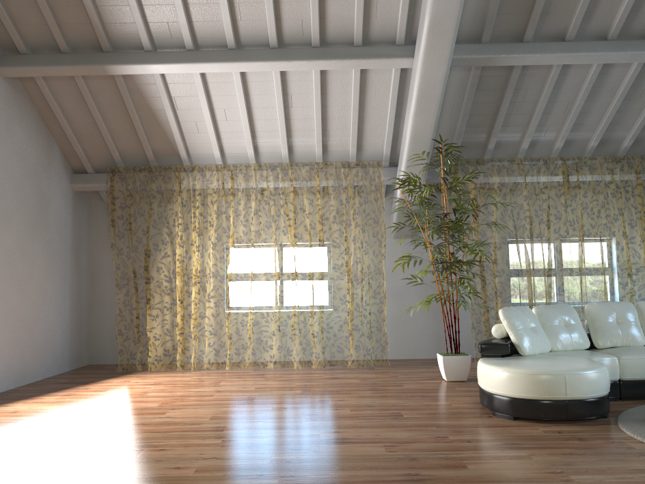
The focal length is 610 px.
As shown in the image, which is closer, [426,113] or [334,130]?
[426,113]

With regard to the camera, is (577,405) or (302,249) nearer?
(577,405)

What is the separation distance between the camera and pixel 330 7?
5806 mm

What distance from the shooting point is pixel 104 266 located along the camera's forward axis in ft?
27.6

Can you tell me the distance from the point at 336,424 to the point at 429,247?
9.16ft

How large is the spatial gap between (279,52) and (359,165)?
8363 mm

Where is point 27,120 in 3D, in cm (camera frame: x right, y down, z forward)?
(-327, -135, 670)

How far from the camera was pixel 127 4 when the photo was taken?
5748 millimetres

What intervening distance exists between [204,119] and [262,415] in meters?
3.81

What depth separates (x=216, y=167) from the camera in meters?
16.0

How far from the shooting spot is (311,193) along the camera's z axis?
14.4 meters

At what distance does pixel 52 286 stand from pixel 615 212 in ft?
32.0

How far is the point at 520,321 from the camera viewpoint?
5.17 metres

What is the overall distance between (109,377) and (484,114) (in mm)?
5332

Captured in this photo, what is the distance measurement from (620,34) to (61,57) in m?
5.68

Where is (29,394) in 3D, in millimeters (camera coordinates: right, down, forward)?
(-2877, 1490, 5940)

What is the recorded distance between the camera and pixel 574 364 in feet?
14.8

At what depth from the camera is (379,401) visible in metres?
5.21

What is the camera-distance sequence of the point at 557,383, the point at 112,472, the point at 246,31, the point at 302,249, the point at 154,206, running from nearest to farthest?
the point at 112,472
the point at 557,383
the point at 246,31
the point at 302,249
the point at 154,206

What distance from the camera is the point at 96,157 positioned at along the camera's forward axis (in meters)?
7.71

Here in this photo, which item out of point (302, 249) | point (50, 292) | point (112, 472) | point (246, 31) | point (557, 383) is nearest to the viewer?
point (112, 472)

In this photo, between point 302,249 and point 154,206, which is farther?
point 154,206

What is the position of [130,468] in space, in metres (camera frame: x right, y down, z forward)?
(-1.06, 1.25, 3.36)
